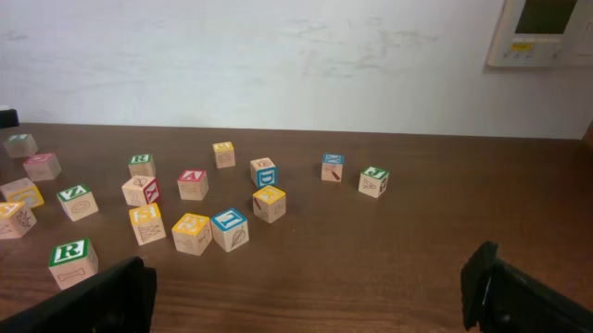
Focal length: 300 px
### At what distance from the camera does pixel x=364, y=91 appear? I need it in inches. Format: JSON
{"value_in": 23.5}

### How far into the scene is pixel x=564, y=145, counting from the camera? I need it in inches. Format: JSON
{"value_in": 23.6}

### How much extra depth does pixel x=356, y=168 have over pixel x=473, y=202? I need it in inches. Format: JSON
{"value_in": 2.9}

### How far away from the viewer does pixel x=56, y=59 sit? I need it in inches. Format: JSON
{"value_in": 22.8}

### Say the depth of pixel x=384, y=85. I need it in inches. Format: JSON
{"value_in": 23.3}

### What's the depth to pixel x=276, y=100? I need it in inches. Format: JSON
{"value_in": 24.1}

